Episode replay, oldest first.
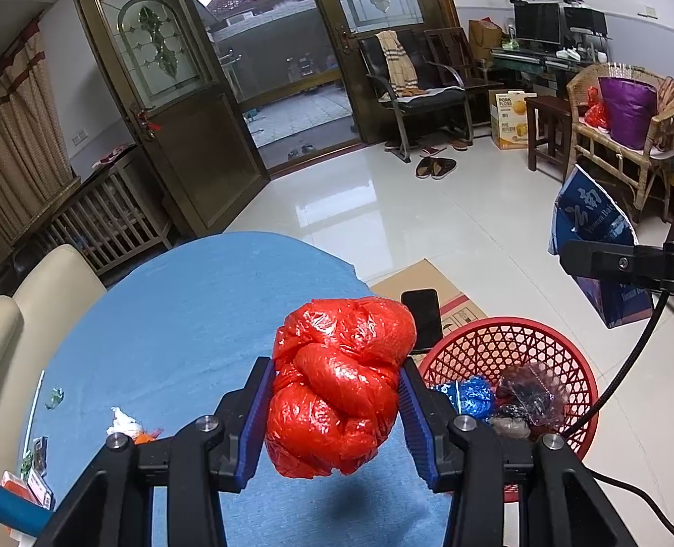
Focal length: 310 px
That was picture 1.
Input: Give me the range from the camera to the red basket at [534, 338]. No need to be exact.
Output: About 14 inches.
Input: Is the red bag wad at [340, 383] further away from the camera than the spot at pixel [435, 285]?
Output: No.
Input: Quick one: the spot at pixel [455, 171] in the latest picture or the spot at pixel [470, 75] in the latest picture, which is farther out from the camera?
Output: The spot at pixel [470, 75] in the latest picture.
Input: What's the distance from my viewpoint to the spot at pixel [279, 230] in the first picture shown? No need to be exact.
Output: About 76 inches.
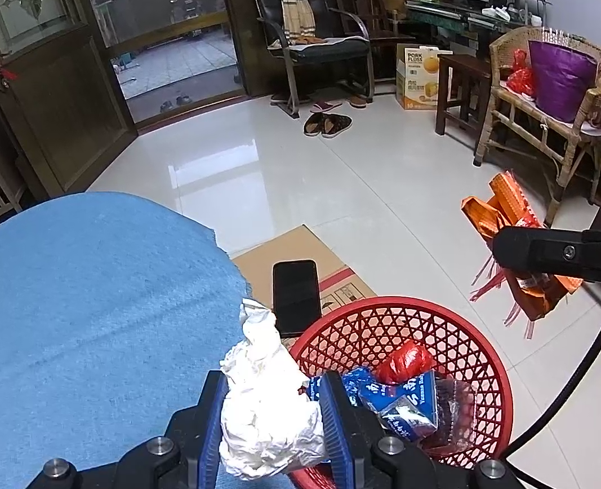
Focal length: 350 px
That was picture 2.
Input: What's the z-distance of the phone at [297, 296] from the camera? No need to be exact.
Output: About 22 inches.
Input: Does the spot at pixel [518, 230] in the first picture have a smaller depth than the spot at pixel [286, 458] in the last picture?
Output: No.
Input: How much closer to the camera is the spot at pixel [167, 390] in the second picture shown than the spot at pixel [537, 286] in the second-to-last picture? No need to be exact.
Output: 31 inches.
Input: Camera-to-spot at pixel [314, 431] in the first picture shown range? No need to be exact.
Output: About 4 inches.
